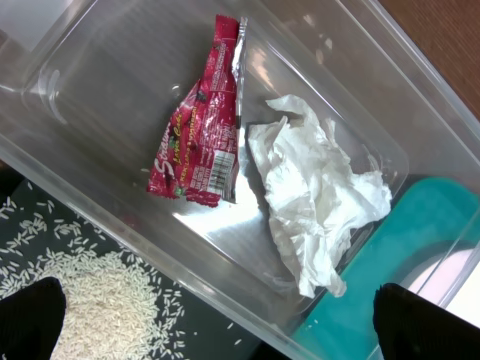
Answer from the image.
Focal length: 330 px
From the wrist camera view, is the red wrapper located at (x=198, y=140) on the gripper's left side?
Yes.
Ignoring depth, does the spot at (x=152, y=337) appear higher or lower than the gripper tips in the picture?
Lower.
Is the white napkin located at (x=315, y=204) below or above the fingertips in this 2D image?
Above.
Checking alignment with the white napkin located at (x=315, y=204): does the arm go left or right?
right
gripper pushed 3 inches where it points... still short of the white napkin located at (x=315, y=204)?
Yes.
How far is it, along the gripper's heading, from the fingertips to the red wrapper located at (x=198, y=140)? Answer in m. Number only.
0.166
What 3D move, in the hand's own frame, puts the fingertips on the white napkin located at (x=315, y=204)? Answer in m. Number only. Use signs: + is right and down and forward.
(0.074, 0.058, 0.154)
